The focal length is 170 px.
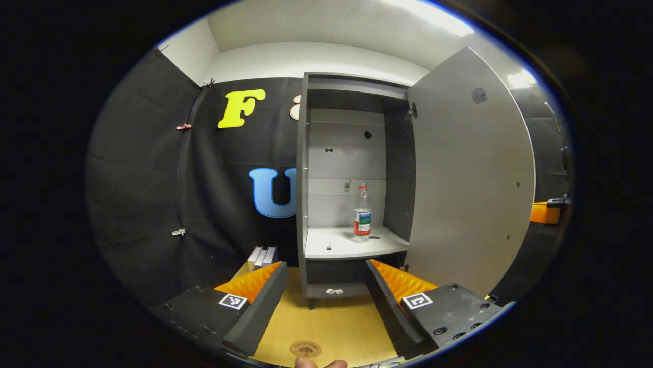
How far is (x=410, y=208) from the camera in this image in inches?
19.95

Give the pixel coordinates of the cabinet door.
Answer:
[467,174]

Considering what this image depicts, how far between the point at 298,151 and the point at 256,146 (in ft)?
1.85

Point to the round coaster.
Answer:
(305, 349)

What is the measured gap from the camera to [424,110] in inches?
14.68

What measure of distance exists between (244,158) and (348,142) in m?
0.58

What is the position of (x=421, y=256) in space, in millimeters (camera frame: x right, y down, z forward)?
(292, 240, 390)

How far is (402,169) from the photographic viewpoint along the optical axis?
57.7 centimetres

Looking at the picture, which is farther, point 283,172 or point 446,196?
point 283,172

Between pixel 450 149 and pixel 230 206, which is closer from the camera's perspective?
pixel 450 149

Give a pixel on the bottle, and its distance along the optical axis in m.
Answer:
(361,213), 0.534 m

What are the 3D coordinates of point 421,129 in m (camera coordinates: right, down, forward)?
(0.300, -0.201, 0.412)

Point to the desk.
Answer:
[326,327]

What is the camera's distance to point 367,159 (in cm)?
73.5

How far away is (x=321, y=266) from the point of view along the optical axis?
685 millimetres

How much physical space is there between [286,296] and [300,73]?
4.985ft

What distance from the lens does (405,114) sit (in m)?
0.50

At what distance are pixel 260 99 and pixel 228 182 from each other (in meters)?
0.62

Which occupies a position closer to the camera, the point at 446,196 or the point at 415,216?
the point at 446,196

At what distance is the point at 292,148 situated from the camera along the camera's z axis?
893 millimetres

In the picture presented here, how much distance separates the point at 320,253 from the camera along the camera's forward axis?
1.501ft
